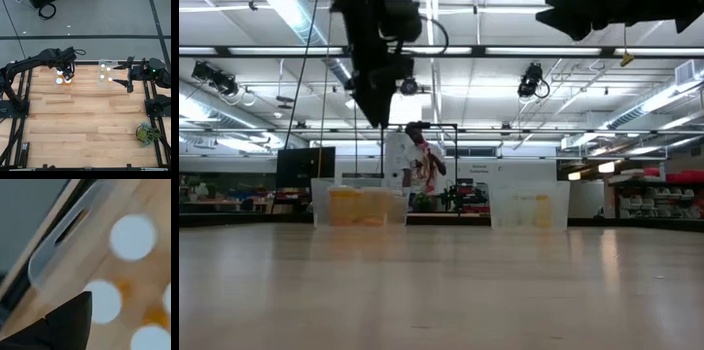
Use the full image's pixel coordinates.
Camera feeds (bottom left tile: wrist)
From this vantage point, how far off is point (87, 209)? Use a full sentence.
The z-distance from the camera to point (87, 209) is 293mm.
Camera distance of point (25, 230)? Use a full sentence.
Point (25, 230) has a depth from the camera of 1249mm.
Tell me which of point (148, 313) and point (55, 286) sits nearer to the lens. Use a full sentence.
In the comparison between point (148, 313) and point (55, 286), the closer to the camera is point (148, 313).
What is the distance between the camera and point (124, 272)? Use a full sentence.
The z-distance from the camera to point (124, 272) is 278mm.
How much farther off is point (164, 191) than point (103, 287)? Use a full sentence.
Taking point (103, 287) as the reference, point (164, 191) is farther away by 39mm.
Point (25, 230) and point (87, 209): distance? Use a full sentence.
The real-world distance between point (25, 230) and point (87, 209) is approximately 1018mm.
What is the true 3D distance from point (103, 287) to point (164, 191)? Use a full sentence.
Measured point to point, point (103, 287) and point (164, 191) are 145mm apart.
